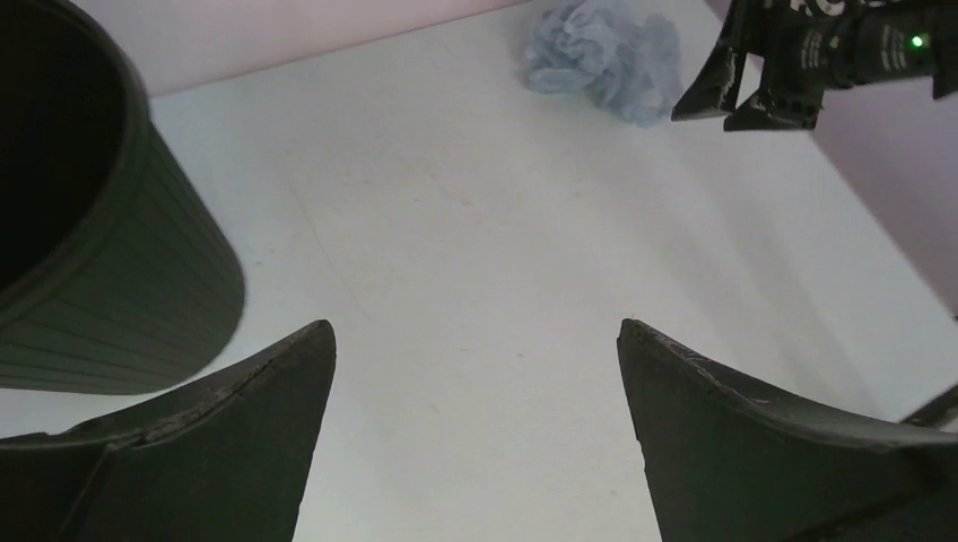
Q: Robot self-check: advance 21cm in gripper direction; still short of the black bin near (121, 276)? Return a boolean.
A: false
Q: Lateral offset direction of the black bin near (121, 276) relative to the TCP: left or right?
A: left
